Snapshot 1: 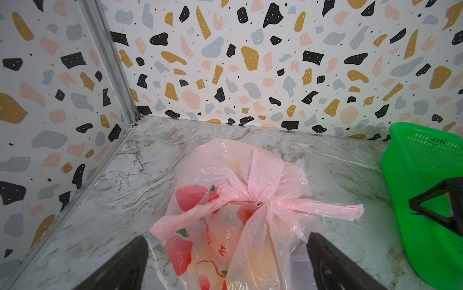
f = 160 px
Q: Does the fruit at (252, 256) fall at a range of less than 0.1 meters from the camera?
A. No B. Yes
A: A.
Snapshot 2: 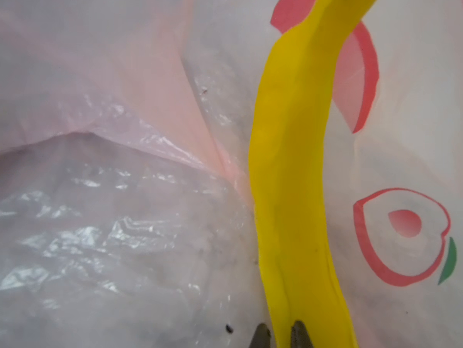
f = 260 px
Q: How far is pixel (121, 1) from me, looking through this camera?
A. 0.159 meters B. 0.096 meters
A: A.
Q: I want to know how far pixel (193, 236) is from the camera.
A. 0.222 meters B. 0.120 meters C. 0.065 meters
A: B.
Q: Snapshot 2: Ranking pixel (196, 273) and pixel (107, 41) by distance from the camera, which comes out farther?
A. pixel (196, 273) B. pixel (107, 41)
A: B.
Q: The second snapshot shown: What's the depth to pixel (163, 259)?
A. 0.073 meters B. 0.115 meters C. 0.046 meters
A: B.
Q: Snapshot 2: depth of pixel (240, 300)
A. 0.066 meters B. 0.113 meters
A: B.
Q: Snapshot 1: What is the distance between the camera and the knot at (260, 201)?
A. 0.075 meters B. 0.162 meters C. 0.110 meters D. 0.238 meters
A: D.
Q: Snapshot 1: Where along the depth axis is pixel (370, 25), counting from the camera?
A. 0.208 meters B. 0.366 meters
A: B.
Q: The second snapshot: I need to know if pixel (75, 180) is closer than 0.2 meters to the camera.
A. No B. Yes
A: B.
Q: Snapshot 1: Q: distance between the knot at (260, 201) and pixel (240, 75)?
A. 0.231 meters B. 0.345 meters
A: B.
